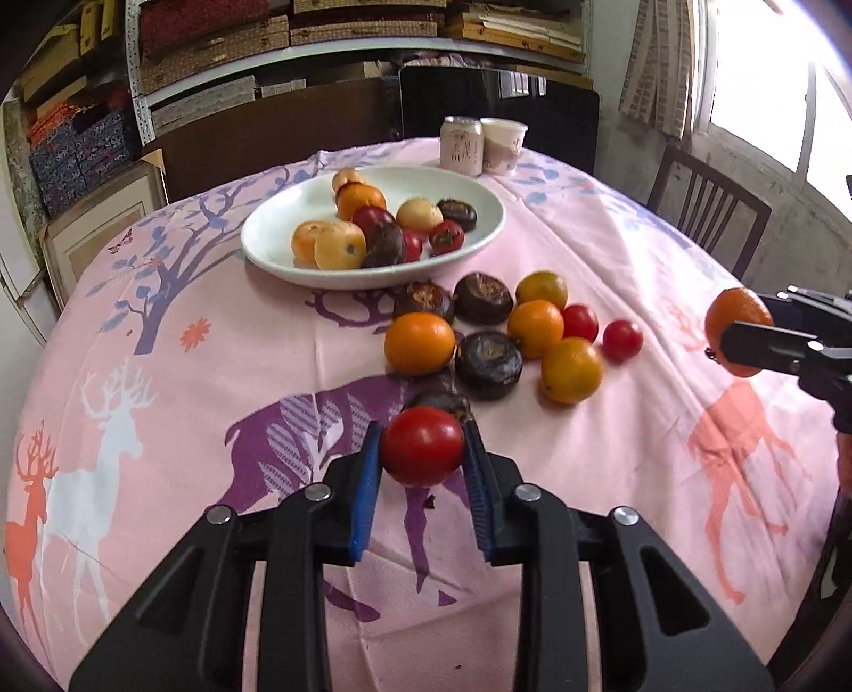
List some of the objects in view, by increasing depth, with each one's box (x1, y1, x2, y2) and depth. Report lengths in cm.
white oval plate: [241, 166, 505, 290], 28.2 cm
white paper cup: [480, 118, 528, 175], 39.5 cm

